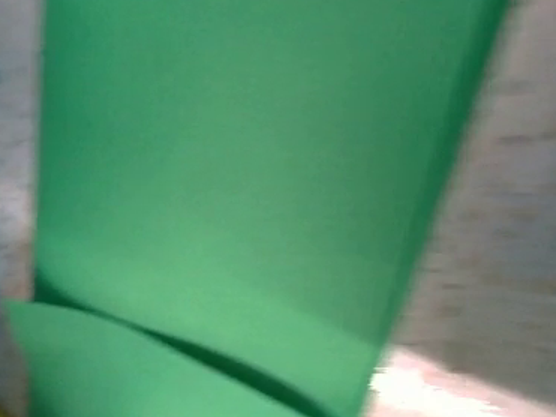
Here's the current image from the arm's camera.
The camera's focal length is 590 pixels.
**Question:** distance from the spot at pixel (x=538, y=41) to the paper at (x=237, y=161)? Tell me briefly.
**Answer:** 5.7 cm or so.

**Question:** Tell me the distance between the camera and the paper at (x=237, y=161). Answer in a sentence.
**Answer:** It's 12.1 cm away.

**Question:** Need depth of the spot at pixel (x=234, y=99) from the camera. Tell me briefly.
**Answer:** 11.8 cm or so.

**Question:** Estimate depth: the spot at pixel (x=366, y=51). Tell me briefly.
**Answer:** Roughly 10.5 cm from the viewpoint.

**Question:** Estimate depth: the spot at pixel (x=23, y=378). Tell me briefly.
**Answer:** Estimated at 16.9 cm.

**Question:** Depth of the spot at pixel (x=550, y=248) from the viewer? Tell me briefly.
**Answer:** Depth: 9.7 cm.

